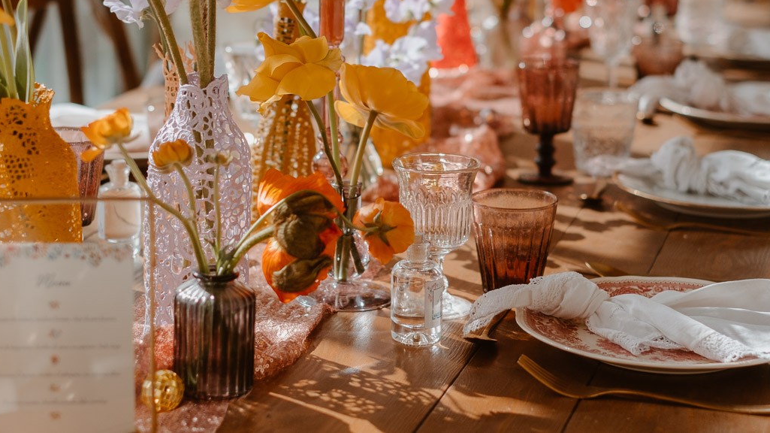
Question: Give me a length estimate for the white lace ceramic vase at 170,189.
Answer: I make the white lace ceramic vase at 170,189 about 0.22 meters.

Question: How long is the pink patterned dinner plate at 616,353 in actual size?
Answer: 0.21 meters or so.

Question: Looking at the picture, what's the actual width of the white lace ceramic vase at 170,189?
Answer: My estimate is 0.09 meters.

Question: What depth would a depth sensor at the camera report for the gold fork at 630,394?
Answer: It's about 1.36 meters away.

